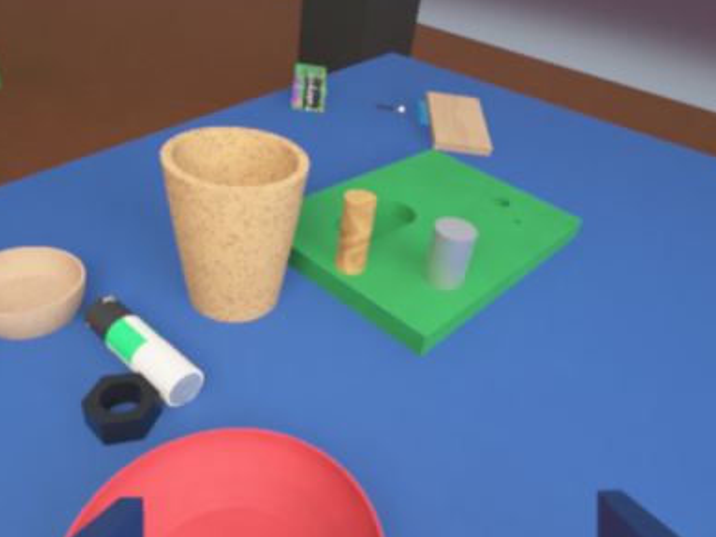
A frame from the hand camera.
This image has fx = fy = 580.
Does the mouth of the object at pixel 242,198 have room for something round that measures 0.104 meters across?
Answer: no
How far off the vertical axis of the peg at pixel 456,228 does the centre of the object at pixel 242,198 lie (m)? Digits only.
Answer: 0.117
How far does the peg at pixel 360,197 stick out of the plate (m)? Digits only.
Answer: 0.044
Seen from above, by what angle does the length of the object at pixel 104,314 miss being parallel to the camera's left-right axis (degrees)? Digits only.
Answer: 41
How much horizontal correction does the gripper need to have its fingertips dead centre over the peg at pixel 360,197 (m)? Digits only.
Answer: 0.208
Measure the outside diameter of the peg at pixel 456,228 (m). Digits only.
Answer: 0.024
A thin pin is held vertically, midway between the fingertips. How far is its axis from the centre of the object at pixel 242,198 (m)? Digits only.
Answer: 0.198
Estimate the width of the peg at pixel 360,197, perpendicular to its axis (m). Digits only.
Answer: 0.017
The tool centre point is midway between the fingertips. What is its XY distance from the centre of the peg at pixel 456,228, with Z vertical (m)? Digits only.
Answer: 0.214
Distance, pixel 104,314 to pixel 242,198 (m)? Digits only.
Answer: 0.086
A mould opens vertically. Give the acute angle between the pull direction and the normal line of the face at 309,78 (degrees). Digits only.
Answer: 1
